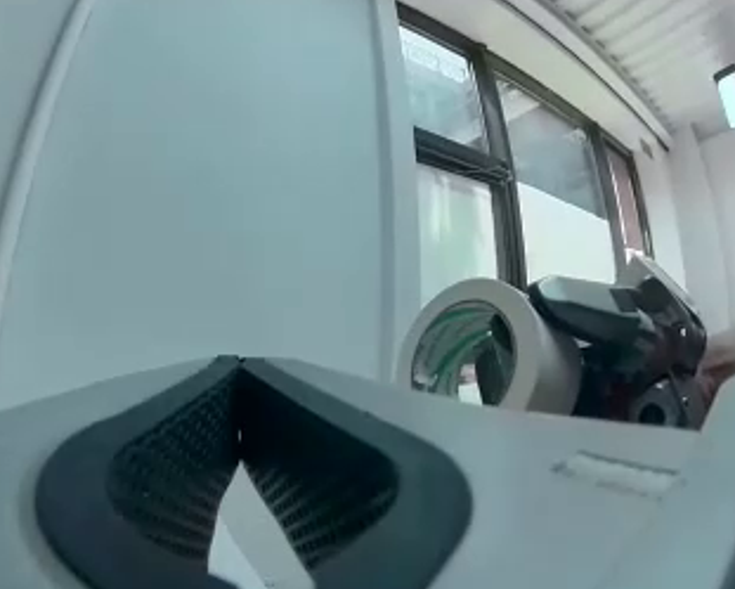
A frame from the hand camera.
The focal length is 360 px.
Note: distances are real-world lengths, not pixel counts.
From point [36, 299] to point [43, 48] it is 588 mm.
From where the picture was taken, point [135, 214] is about 601 mm away.
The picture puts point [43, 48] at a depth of 438 mm.
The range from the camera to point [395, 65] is 1047 mm.
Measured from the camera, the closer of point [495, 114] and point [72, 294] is point [72, 294].
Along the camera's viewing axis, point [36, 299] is 491 mm out.
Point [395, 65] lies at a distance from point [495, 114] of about 1055 mm.
